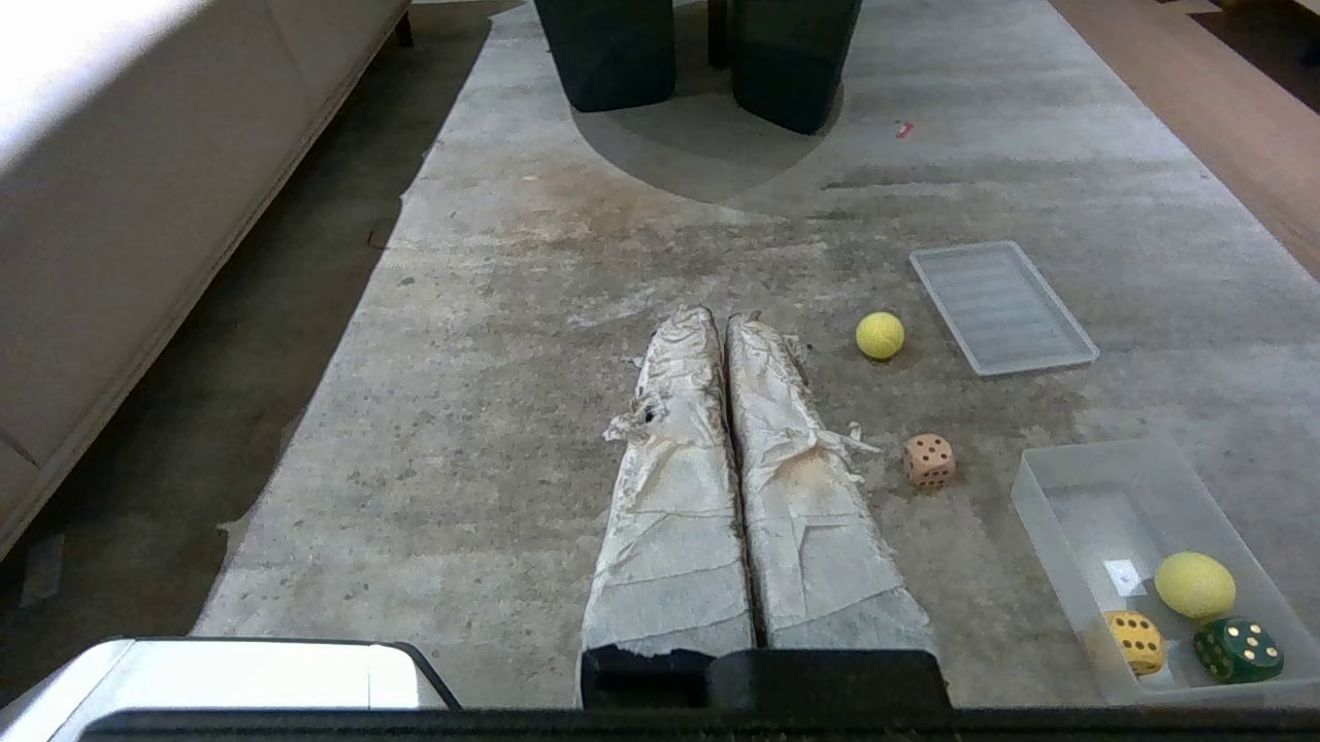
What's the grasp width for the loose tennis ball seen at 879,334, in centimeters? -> Close to 6.9 cm.
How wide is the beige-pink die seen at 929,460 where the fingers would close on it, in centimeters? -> Approximately 5.9 cm.
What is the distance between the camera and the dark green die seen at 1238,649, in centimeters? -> That's 63.2 cm.
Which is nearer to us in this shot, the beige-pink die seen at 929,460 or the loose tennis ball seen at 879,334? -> The beige-pink die.
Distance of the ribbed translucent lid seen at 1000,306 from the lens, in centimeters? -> About 101.8 cm.
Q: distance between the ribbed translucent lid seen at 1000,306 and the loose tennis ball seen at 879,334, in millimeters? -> ~240 mm
